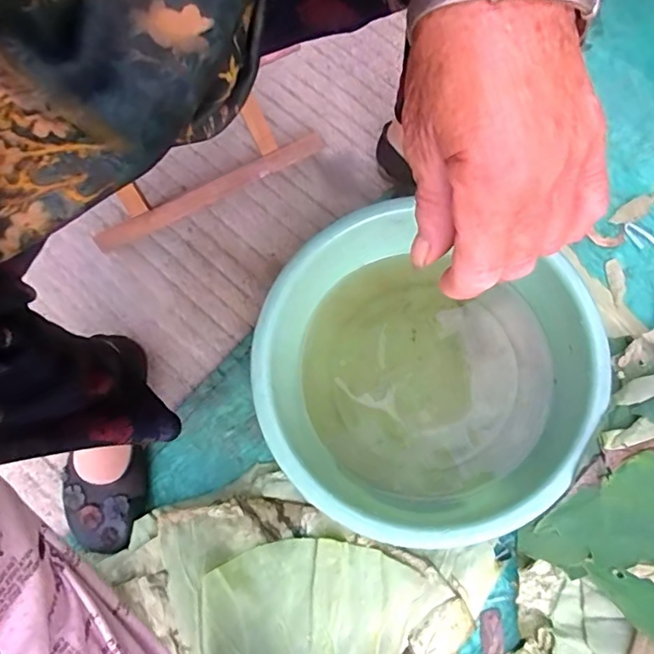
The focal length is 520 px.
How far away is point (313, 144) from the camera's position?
680 millimetres

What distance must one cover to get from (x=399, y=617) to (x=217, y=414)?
0.290 meters

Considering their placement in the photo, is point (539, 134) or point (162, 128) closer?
point (539, 134)

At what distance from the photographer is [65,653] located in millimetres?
261

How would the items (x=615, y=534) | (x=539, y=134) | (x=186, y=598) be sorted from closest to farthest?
1. (x=539, y=134)
2. (x=615, y=534)
3. (x=186, y=598)

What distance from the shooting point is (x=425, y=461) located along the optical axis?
0.556 metres

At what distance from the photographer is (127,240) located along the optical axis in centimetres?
67.7

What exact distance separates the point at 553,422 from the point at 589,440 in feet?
0.262

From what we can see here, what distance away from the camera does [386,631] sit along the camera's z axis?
19.47 inches

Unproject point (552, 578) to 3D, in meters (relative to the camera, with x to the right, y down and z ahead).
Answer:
(0.226, 0.251, 0.490)

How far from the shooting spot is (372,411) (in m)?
0.585

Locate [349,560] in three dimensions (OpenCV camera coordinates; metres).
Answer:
(0.023, 0.231, 0.503)

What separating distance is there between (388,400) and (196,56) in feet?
1.387

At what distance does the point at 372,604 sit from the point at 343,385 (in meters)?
0.229

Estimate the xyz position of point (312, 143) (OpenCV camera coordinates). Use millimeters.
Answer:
(-16, -237, 679)

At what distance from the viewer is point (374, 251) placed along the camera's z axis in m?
0.565

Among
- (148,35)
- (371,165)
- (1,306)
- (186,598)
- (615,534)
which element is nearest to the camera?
(148,35)

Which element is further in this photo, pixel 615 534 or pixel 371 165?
pixel 371 165

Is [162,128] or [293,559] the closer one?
[162,128]

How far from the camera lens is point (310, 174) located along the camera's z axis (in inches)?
27.18

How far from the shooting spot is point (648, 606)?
444 mm

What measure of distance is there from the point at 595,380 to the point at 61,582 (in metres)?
0.449

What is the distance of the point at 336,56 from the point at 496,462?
1.901 feet
